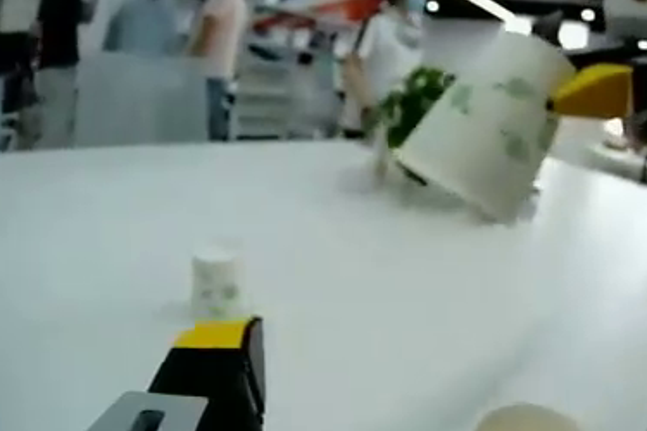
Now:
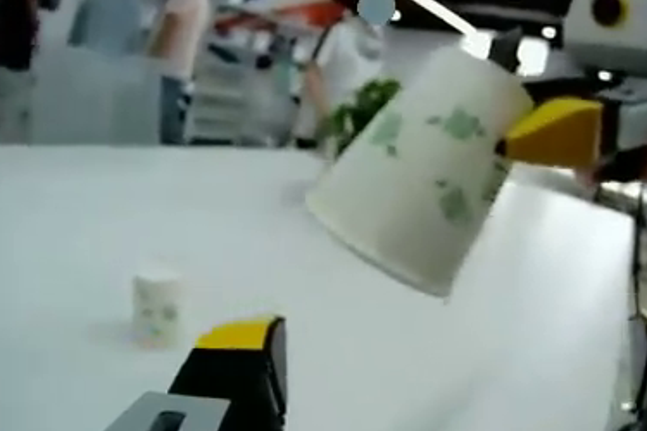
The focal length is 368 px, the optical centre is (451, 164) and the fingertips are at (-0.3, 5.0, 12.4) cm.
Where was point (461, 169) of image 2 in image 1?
[521, 121]
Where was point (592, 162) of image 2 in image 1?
[628, 118]
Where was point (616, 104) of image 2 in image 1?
[646, 67]
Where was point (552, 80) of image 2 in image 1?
[593, 51]
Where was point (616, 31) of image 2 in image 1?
out of view
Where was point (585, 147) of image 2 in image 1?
[620, 104]
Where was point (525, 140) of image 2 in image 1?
[569, 99]
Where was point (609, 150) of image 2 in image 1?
[643, 108]
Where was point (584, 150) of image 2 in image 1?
[619, 107]
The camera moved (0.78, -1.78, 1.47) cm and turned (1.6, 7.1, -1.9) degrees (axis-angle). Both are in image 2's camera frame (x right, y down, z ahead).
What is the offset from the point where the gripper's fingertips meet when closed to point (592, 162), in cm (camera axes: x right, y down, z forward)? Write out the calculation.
Same point in image 1: (628, 118)
Lens distortion: too large to triangulate
Depth by eye ≈ 15.3 cm
Right of the camera ≈ 6.2 cm
Down from the camera ≈ -0.1 cm
Offset = (right, down, depth) - fingertips = (6.2, -0.1, 15.3) - (-0.3, 5.0, 12.4) = (6.5, -5.1, 2.9) cm
Would closing now pinch that exact spot? no
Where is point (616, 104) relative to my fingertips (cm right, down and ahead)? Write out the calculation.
Same point in image 1: (646, 67)
Lens distortion: too large to triangulate
Depth by eye ≈ 15.9 cm
Right of the camera ≈ 7.8 cm
Down from the camera ≈ -2.8 cm
Offset = (right, down, depth) - fingertips = (7.8, -2.8, 15.9) - (-0.3, 5.0, 12.4) = (8.1, -7.8, 3.5) cm
Would closing now pinch that exact spot? no
